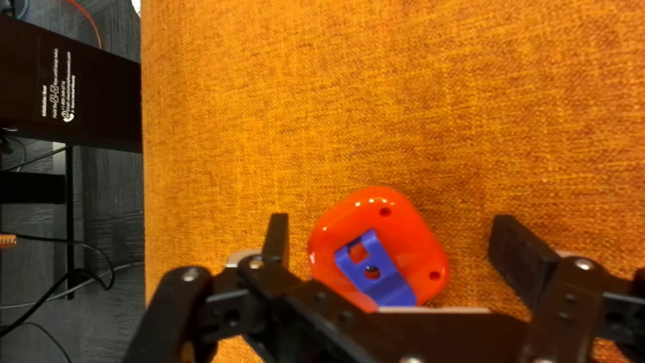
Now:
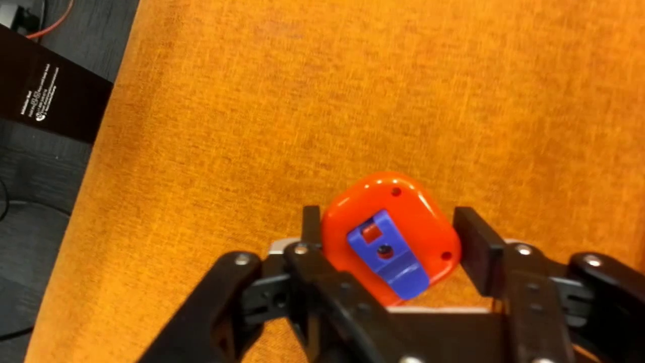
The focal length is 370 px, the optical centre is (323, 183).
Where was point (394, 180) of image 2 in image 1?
moved
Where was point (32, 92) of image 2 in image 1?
[47, 86]
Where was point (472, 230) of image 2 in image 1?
on the gripper
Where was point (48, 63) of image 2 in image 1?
[55, 48]
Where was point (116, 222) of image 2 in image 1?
[189, 203]
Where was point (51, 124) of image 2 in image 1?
[85, 125]
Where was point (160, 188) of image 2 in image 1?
[229, 130]
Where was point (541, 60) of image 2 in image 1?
out of view
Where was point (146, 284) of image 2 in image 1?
hidden
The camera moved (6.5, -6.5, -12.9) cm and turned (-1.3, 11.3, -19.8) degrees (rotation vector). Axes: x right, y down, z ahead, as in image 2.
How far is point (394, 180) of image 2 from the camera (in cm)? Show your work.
In image 1: it moved, so can't triangulate
Depth by eye ≈ 14.3 cm
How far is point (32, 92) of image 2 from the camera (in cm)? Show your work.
In image 1: (47, 86)
Lens distortion: small
With the camera's turn undone = (47, 86) rotated by (1.3, -11.3, 19.8) degrees = (-25, -61)
Disparity in y = -61 - 92 = -153 px
Pixels from centre = -61 - 183 = -244 px
Depth = (focal length · move down - pixels from centre · move ahead) / disparity = (370 · (-6.5) - (-244) · (-12.9)) / (-153) = (-2405 - 3147.6) / (-153) = -5552.6 / (-153) = 36.3 cm
